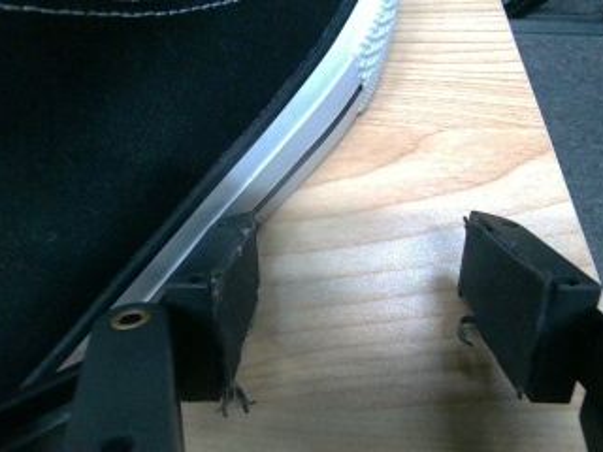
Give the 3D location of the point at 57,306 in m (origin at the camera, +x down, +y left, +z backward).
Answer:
(0.016, 0.047, -0.081)

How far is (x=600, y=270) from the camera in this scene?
0.75m

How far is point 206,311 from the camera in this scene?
67 mm

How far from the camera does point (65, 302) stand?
0.266ft

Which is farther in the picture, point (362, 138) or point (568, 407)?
point (362, 138)

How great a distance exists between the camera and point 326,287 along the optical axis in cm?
11.0

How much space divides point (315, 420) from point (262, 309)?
0.03 metres

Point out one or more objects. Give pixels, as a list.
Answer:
- black canvas sneaker [110, 121]

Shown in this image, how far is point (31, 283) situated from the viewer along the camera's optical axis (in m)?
0.09

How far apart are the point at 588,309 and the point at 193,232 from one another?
0.07 metres

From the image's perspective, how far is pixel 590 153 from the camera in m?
0.88

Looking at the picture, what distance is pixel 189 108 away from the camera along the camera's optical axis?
0.10 m

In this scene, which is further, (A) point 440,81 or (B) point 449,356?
(A) point 440,81

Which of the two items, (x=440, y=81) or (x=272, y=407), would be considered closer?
(x=272, y=407)

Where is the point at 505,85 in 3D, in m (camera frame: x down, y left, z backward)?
(-0.051, -0.074, -0.145)

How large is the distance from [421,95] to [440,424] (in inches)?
4.16

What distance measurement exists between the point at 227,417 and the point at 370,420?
33 millimetres

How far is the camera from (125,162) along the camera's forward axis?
0.308 ft
